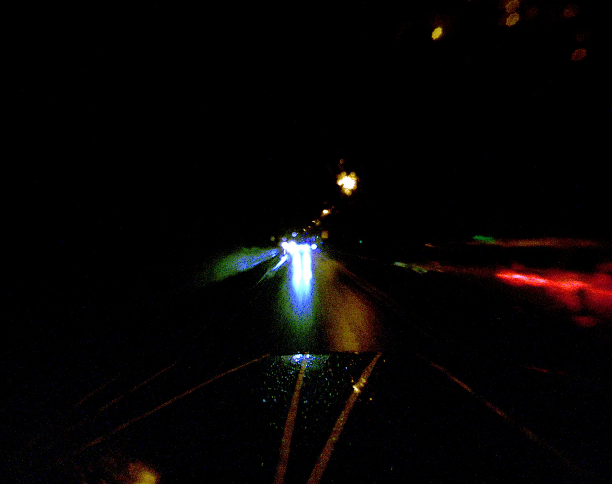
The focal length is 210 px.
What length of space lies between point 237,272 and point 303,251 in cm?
2335

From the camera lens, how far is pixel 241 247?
10.7 metres

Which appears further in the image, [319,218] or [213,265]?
[319,218]

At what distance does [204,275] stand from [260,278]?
3072 millimetres

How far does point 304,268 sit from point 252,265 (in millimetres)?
3130

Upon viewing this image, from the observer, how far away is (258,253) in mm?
14568

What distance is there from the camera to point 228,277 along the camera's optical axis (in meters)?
8.37

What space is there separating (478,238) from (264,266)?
11142mm

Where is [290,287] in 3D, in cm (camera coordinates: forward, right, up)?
(796, -63, -160)

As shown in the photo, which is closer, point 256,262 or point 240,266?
point 240,266

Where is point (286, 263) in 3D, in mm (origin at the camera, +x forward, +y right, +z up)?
(17031, -1632, -1513)

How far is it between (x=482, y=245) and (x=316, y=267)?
8495 mm

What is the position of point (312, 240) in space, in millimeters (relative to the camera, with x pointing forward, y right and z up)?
(58499, 1520, 939)

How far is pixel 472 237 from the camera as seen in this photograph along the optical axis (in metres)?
9.34

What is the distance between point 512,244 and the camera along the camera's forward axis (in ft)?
24.7

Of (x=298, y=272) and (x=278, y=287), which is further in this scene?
(x=298, y=272)

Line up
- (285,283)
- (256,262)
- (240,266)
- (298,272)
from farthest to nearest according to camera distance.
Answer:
(256,262) → (298,272) → (240,266) → (285,283)

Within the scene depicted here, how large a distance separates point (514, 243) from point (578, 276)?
6552 mm

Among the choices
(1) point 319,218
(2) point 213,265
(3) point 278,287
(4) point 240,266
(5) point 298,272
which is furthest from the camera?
(1) point 319,218

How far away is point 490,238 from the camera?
843cm

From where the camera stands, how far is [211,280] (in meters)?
7.01

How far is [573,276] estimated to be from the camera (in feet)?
8.02

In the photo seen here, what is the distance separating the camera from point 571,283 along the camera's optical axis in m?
2.40
